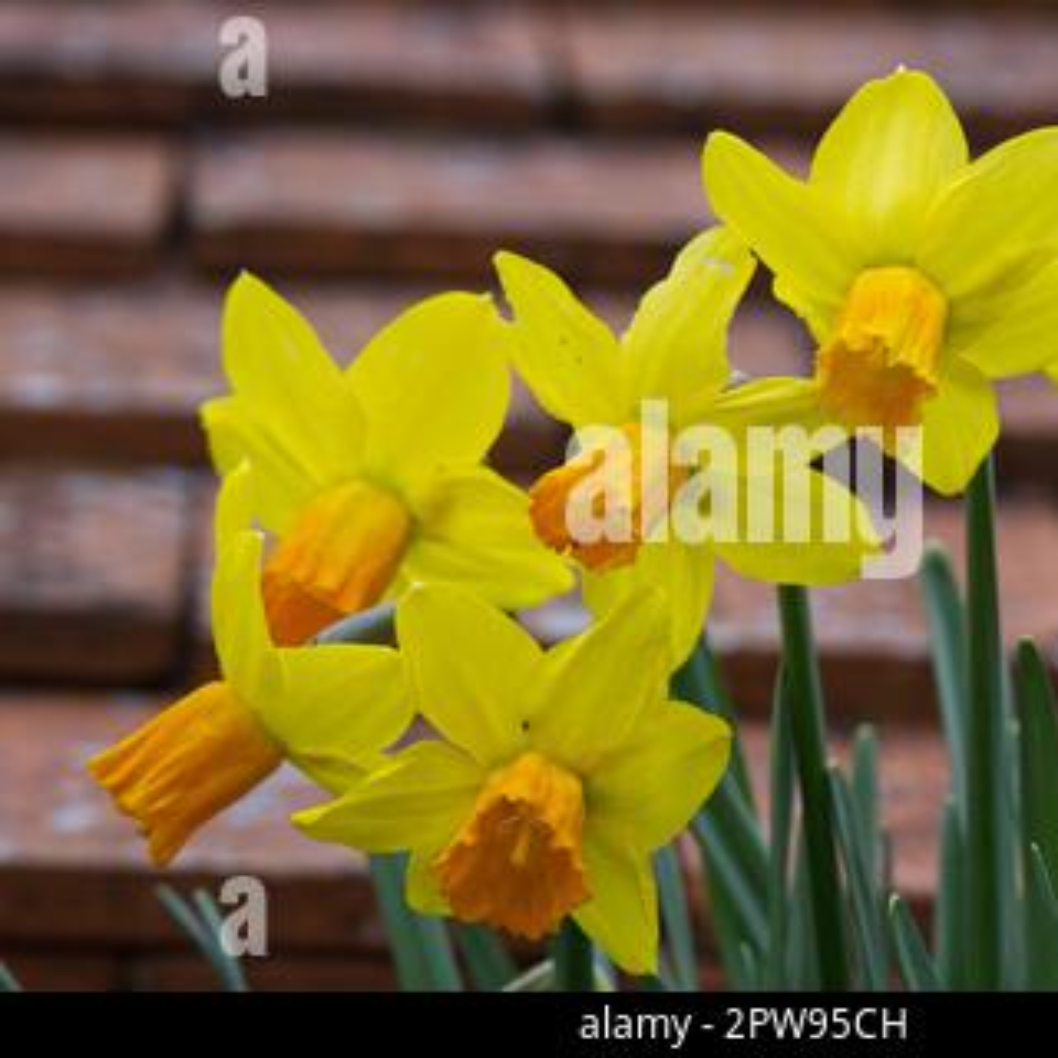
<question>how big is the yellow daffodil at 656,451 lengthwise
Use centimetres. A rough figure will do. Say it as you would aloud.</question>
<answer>seven centimetres</answer>
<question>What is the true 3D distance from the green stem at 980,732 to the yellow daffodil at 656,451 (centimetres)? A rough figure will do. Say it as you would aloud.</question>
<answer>thirteen centimetres</answer>
